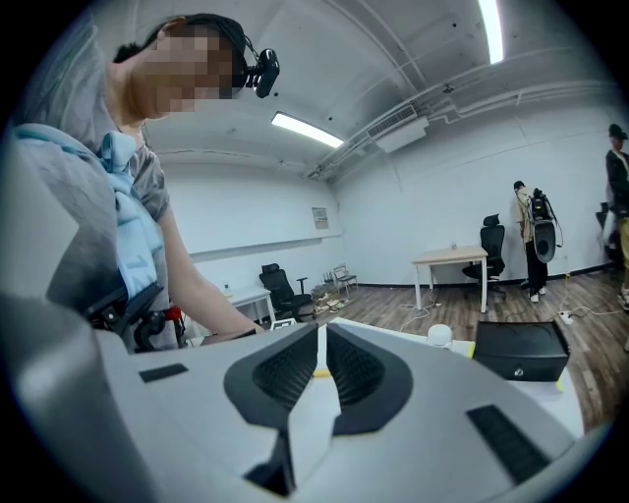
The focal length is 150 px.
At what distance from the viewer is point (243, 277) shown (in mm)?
2403

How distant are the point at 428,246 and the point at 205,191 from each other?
4097 mm

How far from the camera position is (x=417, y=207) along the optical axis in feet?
8.051

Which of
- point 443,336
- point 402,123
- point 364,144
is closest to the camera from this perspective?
point 443,336

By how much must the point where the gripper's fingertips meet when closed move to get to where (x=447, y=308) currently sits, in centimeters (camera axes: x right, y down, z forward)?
(182.4, 77.1, 149.2)

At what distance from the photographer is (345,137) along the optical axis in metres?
2.634

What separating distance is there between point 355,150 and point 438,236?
7.669 feet

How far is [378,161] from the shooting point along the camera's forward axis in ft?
9.258

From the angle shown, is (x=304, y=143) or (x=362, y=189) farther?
(x=362, y=189)

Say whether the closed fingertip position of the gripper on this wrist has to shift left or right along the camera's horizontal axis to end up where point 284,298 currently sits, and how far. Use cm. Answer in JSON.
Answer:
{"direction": "left", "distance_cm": 54.5}

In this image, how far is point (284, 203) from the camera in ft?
9.927

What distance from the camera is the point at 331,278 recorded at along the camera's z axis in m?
3.586

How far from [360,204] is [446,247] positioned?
2.063 m

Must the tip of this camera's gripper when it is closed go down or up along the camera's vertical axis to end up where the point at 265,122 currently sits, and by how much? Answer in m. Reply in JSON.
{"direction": "up", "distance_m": 2.063}

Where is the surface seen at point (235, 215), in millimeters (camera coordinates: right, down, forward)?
(-1444, -606, 2391)

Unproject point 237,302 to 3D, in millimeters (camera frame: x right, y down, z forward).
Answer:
(-930, 607, 1555)

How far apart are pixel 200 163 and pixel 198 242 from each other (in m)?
1.429

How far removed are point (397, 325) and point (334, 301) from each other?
4.788ft

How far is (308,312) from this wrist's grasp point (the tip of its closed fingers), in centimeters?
267.8

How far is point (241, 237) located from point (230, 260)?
44.8 centimetres

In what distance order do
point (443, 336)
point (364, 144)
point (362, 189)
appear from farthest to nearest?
point (362, 189) → point (364, 144) → point (443, 336)

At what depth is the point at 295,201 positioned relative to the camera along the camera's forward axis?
3190mm

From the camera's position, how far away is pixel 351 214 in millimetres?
3650

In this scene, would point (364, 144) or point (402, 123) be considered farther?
point (364, 144)

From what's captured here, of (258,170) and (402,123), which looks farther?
(258,170)

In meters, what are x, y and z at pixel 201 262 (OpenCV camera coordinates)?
(-1.838, 0.204, 2.017)

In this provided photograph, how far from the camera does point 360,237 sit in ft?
11.677
